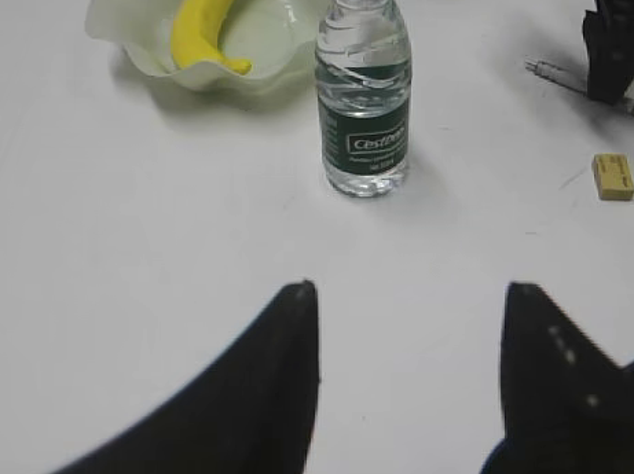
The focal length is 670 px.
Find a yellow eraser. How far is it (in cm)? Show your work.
Position in the image: (615, 182)
Endpoints: (594, 177), (630, 177)
Size in the image = 630 - 594 = 36 px
Physical size ≈ 2.4 cm
Distance = focal length × physical size / size in the image = 670 × 2.4 / 36 = 44.7 cm
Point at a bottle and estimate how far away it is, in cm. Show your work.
Position in the image: (363, 51)
Endpoints: (317, 66), (410, 66)
Size in the image = 410 - 317 = 93 px
Physical size ≈ 5.4 cm
Distance = focal length × physical size / size in the image = 670 × 5.4 / 93 = 38.9 cm
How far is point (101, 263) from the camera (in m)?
0.42
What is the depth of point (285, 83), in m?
0.54
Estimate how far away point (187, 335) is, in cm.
38.9
